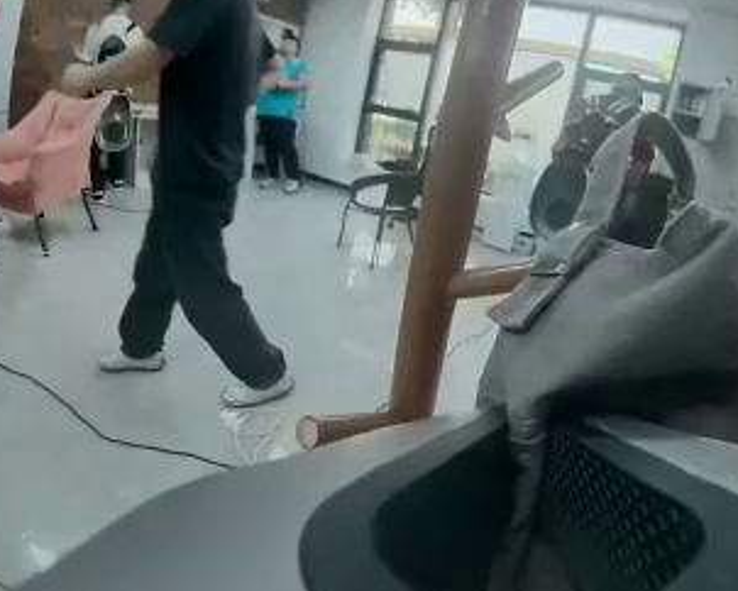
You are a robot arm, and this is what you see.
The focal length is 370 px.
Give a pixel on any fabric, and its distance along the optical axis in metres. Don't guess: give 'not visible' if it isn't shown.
(617, 326), 0.08 m
